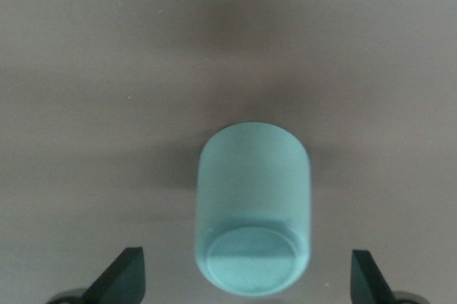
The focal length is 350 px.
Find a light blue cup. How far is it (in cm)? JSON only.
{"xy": [253, 206], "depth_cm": 16.3}
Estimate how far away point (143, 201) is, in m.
0.251
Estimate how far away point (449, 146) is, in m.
0.244
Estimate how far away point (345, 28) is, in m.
0.207
